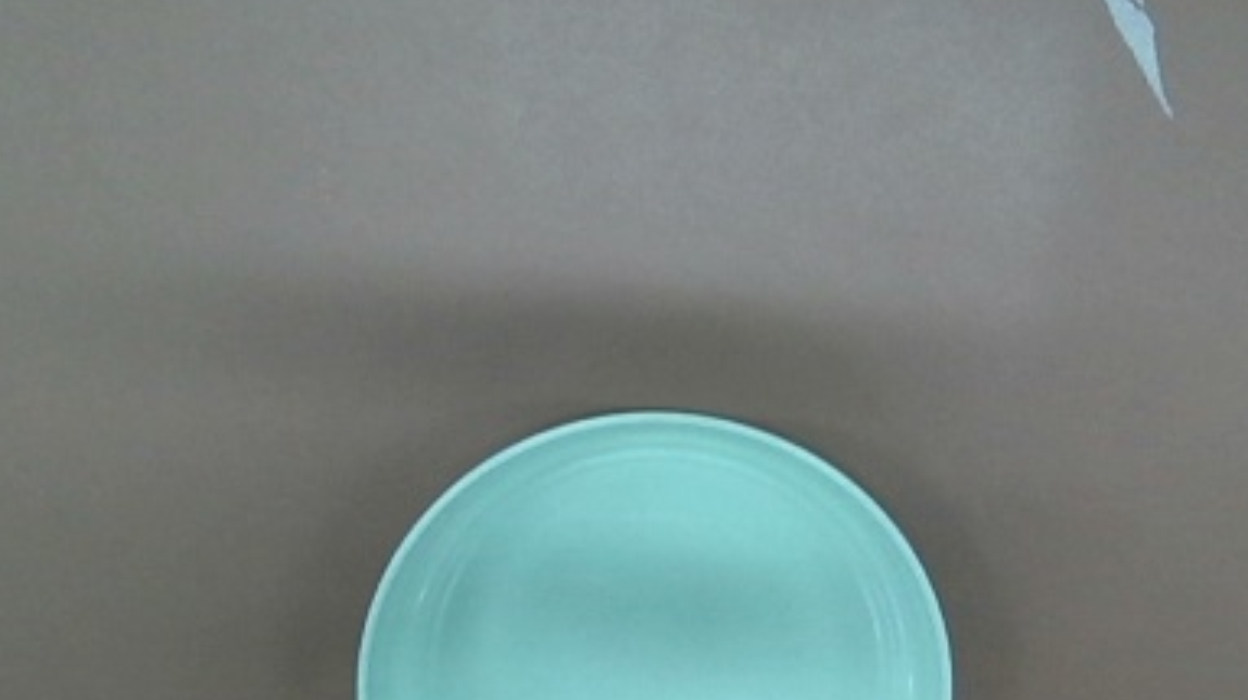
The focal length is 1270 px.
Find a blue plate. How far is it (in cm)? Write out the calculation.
Location: (656, 643)
Edges: (360, 690), (949, 690)
Span in pixels = 949 − 360 = 589 px
Physical span ≈ 19.7 cm
Distance = focal length × physical span / span in pixels = 1270 × 19.7 / 589 = 42.5 cm
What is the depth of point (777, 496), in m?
0.429
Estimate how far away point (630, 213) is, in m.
0.417
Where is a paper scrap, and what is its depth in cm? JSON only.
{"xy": [1125, 8], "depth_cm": 41.1}
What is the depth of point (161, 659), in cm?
43.9
